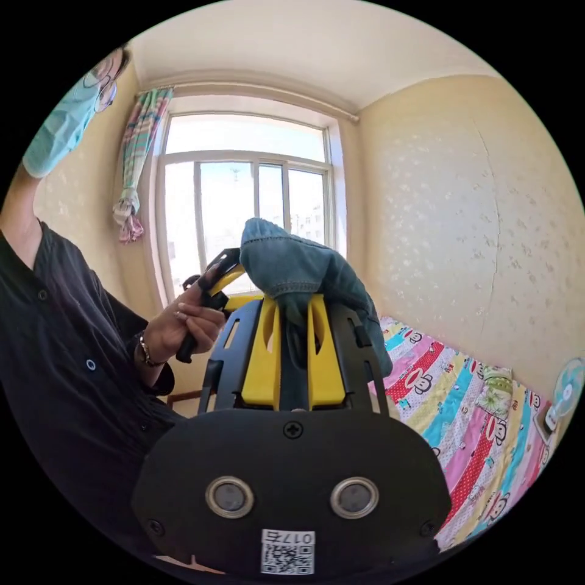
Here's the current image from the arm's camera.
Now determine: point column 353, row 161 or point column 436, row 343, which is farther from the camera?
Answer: Point column 353, row 161
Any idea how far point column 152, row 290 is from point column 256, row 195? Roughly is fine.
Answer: About 1.3 m
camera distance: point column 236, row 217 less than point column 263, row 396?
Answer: No
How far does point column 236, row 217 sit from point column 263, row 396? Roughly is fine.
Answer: About 1.8 m
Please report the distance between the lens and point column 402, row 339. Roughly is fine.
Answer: About 1.4 m
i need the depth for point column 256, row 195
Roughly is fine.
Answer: About 1.5 m
